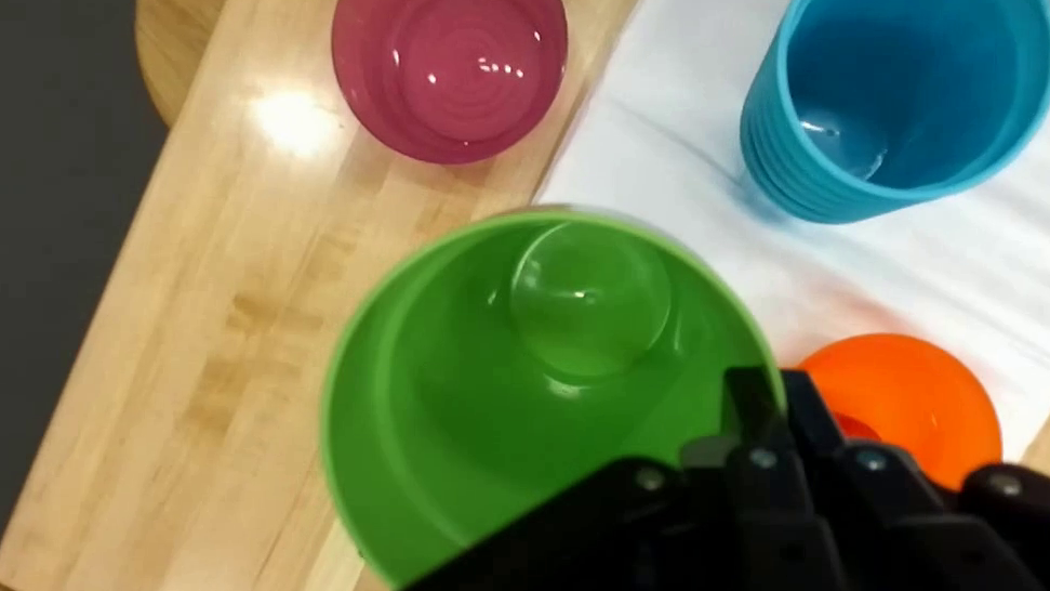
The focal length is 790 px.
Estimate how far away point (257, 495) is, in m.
0.47
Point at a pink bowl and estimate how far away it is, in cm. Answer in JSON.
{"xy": [451, 30], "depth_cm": 44.3}
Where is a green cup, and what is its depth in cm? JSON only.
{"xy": [542, 344], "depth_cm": 25.1}
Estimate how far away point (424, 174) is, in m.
0.45
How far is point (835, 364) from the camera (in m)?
0.41
